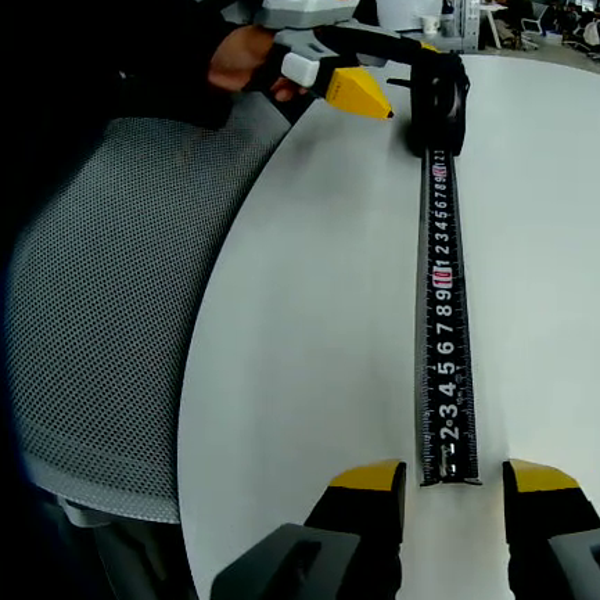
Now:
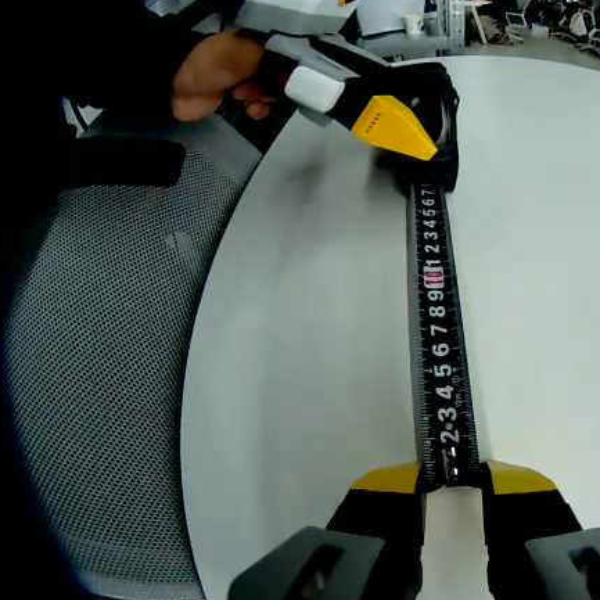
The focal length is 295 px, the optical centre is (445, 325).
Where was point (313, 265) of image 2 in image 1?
[335, 209]
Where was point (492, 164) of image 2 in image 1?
[493, 143]
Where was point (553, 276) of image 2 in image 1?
[539, 226]
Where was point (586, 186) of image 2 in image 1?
[574, 165]
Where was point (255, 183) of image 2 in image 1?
[279, 154]
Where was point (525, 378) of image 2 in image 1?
[513, 298]
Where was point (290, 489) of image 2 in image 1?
[289, 391]
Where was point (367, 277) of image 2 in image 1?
[382, 218]
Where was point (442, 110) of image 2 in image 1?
[455, 90]
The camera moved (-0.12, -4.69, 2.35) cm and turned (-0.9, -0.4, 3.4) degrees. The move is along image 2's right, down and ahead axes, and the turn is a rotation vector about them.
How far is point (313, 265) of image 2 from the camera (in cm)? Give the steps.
In image 1: (335, 209)
Lens distortion: too large to triangulate
Depth by eye ~ 17.5 cm
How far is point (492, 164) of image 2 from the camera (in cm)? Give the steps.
In image 1: (493, 143)
Lens distortion: too large to triangulate
Depth by eye ~ 20.9 cm
